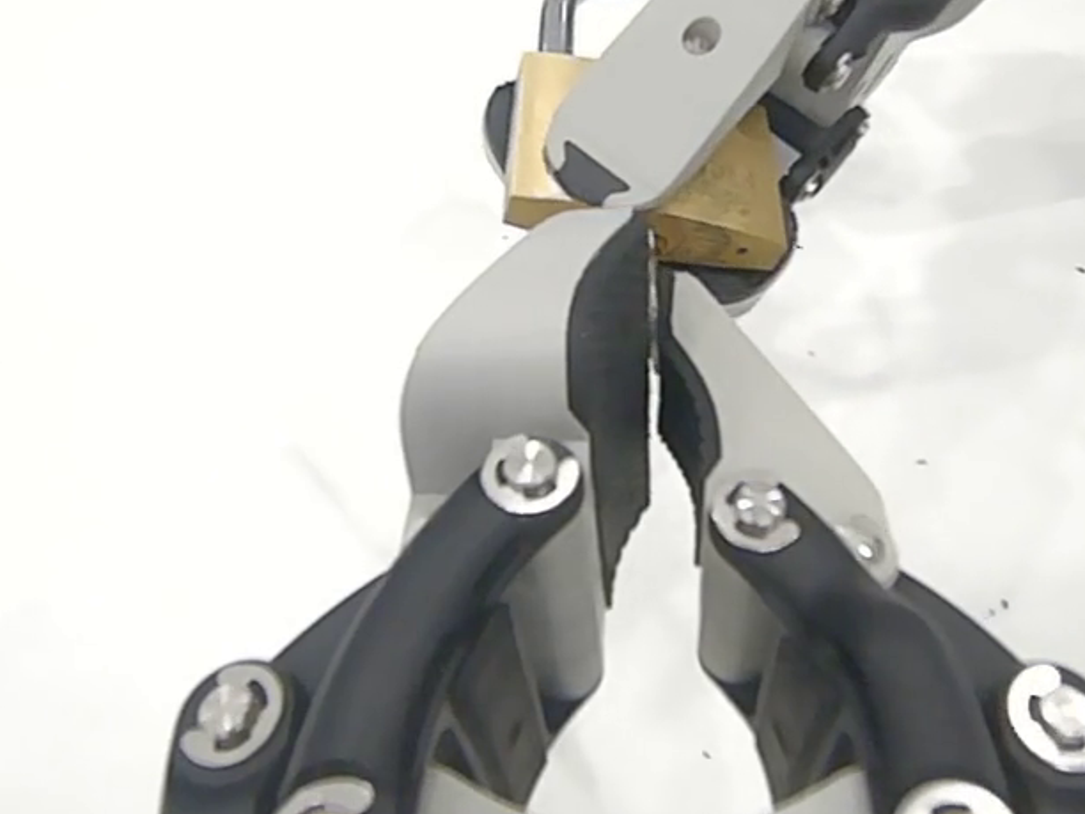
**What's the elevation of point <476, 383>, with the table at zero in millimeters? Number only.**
170

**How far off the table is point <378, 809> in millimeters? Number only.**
180

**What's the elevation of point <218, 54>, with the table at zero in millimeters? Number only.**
0

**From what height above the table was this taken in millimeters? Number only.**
253

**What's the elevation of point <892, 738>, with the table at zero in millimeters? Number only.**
181

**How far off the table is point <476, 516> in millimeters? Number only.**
173

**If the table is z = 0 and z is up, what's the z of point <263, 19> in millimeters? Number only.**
0

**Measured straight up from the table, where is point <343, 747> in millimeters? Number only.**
179

